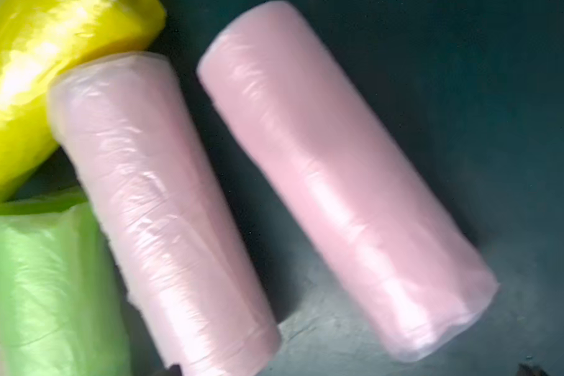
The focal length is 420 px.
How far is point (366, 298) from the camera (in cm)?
15.9
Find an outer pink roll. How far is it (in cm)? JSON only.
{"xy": [344, 175], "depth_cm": 15.4}
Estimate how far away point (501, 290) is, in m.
0.198
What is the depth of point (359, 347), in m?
0.214
